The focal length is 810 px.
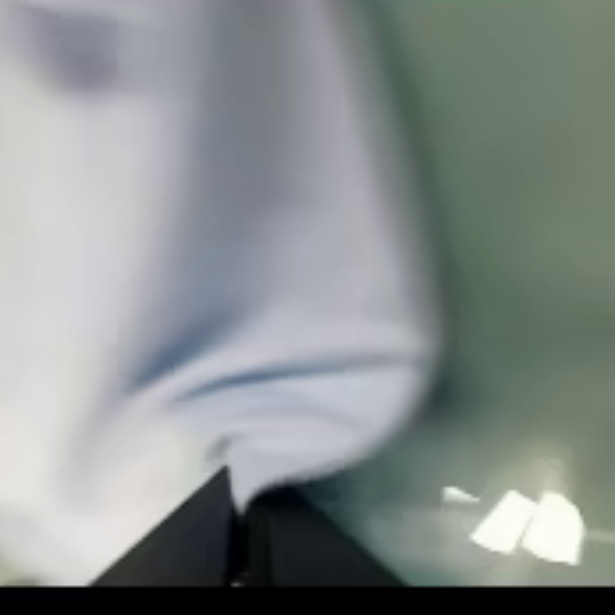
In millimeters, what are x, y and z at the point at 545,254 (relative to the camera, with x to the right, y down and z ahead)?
(41, -9, 145)

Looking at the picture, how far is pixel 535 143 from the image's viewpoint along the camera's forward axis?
0.14 metres

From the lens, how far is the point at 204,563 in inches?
5.40

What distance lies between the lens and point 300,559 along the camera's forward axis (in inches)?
5.54

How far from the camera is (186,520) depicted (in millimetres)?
155

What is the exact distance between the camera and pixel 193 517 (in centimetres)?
15.8

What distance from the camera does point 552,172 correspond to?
0.14m

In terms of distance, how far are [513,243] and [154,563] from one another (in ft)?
0.27

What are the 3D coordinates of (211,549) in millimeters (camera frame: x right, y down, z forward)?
(-17, 43, 144)

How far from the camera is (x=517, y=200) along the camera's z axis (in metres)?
0.14

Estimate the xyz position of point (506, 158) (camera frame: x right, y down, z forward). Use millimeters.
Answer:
(33, -25, 141)

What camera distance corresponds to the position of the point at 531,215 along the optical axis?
14.3cm

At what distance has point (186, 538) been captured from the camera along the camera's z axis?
14.6cm
